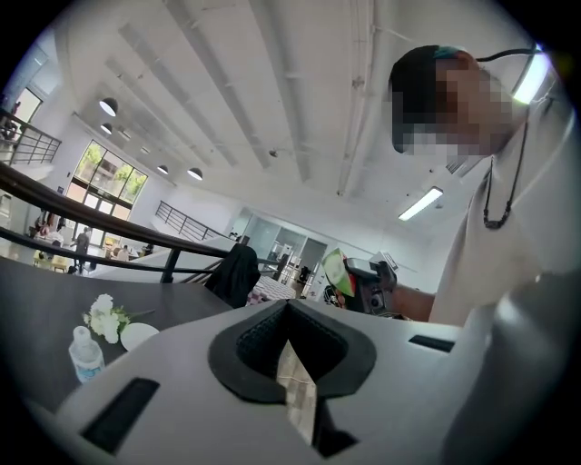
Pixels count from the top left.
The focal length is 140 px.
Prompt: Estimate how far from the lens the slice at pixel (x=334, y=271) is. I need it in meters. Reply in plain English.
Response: 0.24 meters or so.

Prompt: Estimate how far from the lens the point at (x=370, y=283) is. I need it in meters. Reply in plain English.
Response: 0.25 meters or so.

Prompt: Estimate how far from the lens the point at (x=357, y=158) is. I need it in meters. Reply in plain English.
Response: 2.13 meters or so.

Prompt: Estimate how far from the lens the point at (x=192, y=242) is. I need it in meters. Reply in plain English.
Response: 0.85 meters or so.

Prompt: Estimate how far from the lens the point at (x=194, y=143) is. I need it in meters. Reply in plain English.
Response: 3.57 meters or so.

